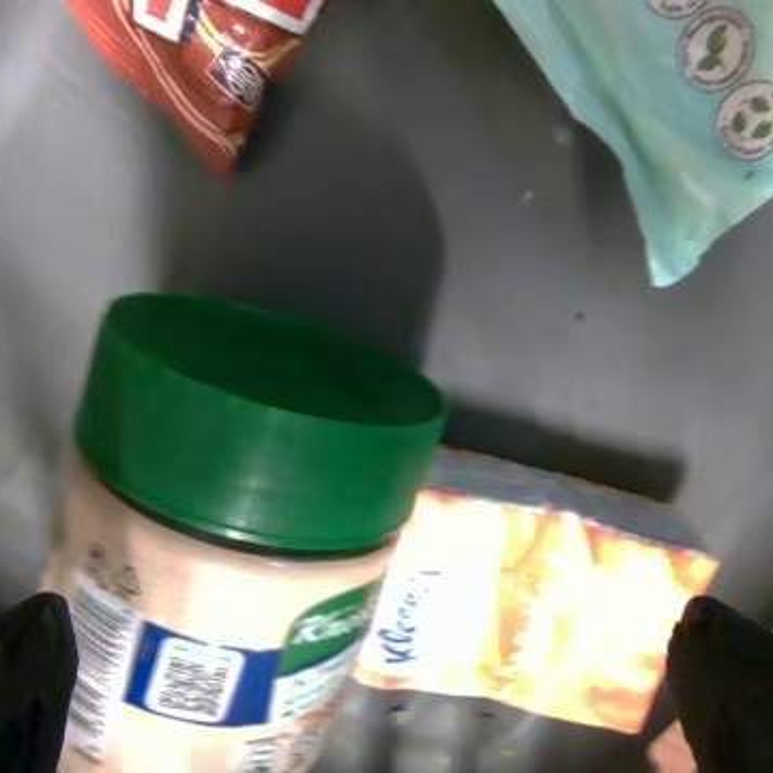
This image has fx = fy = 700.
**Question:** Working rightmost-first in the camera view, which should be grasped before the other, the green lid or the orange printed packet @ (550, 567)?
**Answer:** The orange printed packet.

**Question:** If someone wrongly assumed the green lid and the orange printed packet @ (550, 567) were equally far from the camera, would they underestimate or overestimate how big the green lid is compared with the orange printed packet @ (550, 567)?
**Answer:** Overestimate.

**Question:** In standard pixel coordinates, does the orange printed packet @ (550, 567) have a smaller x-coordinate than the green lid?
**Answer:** No.

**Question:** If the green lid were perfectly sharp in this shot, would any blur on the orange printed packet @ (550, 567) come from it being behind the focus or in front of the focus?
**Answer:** Behind the focus.

